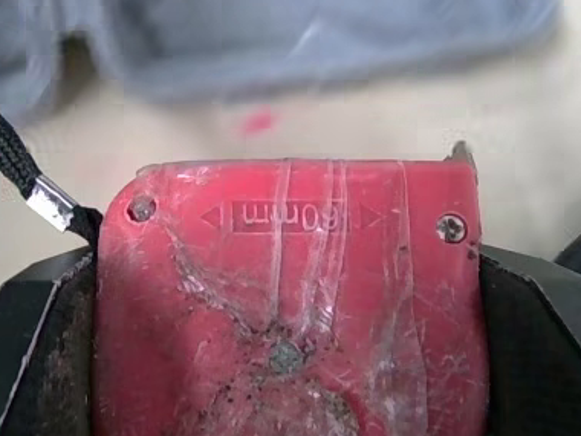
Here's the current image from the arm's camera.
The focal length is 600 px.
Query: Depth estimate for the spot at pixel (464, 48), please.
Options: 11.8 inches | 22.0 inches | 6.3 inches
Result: 6.3 inches
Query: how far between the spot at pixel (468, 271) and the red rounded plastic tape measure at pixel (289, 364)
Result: 1.2 inches.
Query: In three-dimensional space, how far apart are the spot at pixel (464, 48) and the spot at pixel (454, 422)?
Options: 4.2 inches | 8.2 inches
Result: 4.2 inches
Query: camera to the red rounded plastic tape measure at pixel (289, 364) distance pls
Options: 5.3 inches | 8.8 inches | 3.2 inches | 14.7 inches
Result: 3.2 inches
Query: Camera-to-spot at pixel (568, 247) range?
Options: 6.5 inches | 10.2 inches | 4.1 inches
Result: 6.5 inches
